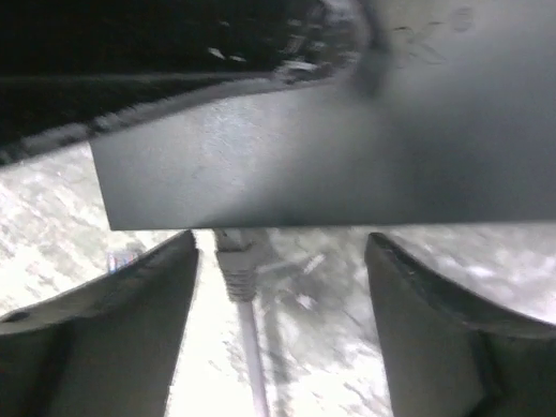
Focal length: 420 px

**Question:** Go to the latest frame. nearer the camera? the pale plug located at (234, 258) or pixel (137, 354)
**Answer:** pixel (137, 354)

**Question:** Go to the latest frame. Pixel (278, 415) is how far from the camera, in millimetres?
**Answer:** 191

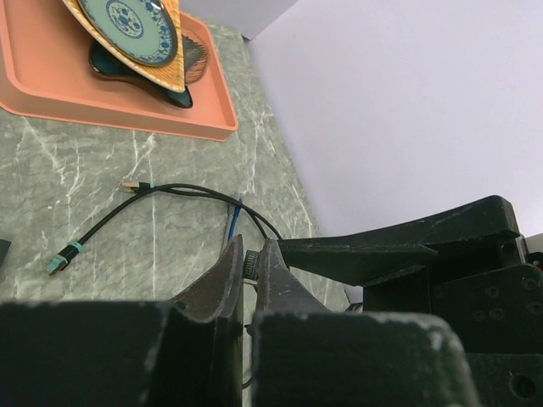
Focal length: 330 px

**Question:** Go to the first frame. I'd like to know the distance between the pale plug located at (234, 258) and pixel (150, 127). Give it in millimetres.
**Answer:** 55

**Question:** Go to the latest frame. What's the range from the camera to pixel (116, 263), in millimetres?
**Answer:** 394

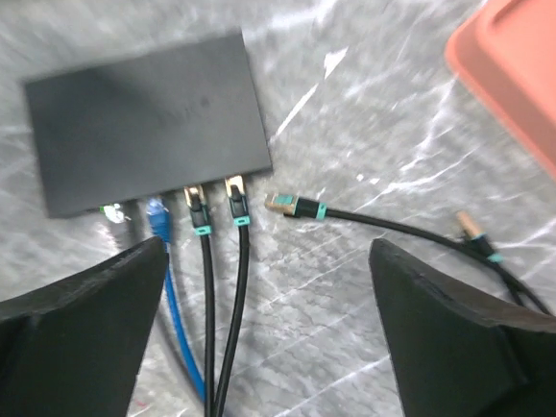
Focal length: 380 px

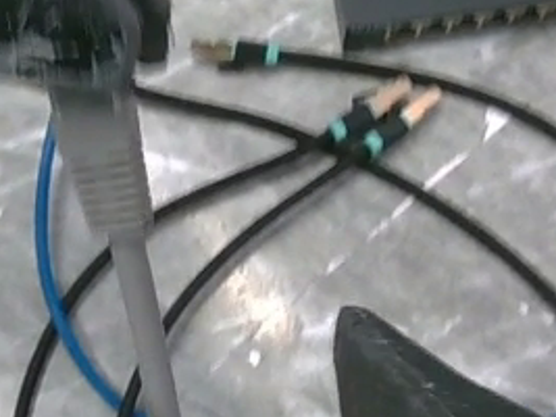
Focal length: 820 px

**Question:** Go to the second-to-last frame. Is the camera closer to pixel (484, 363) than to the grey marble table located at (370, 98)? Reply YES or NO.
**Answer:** YES

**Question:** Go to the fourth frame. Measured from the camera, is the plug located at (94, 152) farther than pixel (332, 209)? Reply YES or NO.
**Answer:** NO

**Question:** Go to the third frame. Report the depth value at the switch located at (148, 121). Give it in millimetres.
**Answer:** 258

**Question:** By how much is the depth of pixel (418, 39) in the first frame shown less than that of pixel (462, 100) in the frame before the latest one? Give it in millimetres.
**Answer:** 176

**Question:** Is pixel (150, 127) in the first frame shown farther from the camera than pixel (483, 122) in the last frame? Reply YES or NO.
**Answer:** NO

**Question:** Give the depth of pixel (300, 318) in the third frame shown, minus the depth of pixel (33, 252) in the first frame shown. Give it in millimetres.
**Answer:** 66

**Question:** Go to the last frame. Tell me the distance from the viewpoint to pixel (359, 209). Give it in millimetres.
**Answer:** 389

